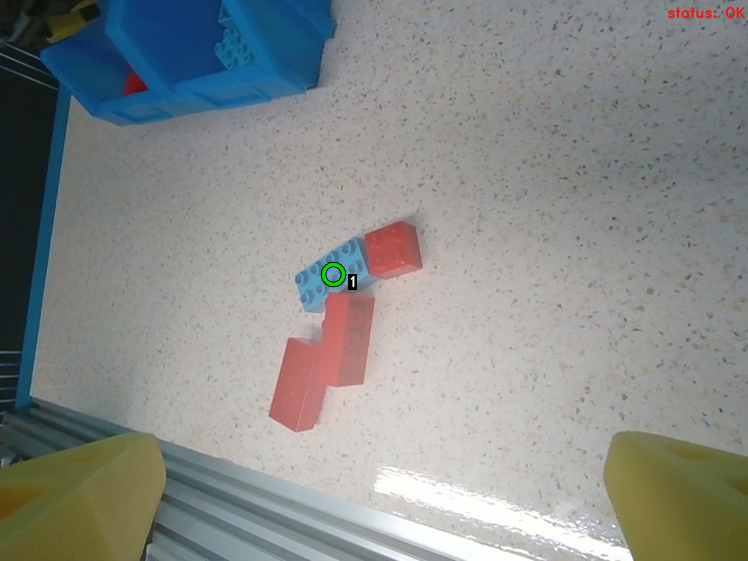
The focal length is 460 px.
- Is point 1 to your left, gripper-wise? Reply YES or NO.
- YES.
